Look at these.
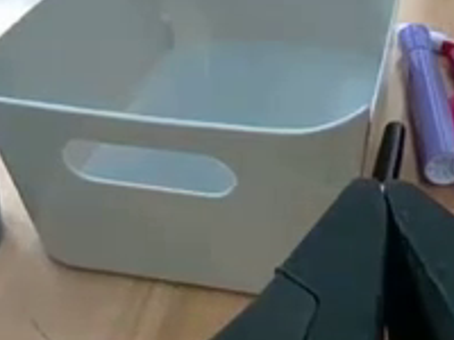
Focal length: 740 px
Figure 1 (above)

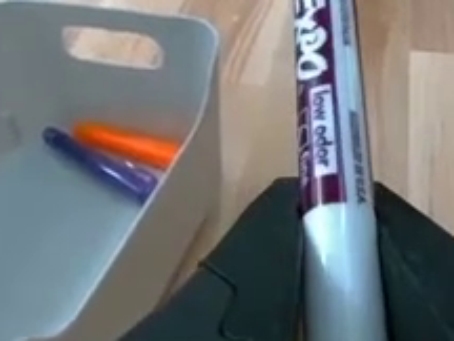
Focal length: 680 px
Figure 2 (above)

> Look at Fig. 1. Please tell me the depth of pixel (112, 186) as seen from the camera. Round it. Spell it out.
Eleven inches
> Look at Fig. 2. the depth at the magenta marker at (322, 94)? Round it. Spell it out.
Four inches
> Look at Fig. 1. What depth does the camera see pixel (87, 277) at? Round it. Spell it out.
Twelve inches
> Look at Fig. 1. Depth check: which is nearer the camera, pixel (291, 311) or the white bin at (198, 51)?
Pixel (291, 311)
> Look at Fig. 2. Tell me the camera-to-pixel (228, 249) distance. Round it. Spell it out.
Three inches
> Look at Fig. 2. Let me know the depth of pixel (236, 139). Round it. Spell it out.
Fifteen inches
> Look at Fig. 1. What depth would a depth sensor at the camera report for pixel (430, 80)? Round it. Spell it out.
Fifteen inches
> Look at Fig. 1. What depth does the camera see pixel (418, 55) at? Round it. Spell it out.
Fifteen inches
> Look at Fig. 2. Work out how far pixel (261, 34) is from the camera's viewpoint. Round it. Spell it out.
Eighteen inches
